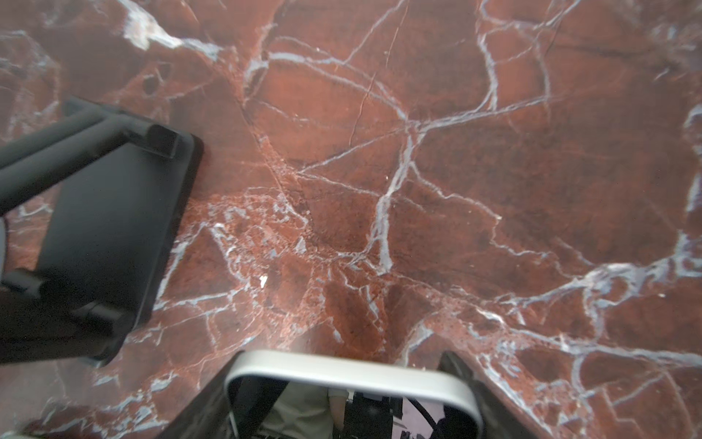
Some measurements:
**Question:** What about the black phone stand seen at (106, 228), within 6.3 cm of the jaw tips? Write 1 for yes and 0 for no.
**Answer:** 0

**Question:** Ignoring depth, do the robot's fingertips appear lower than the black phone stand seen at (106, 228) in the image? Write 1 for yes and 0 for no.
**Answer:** 1

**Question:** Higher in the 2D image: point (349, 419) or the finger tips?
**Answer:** the finger tips

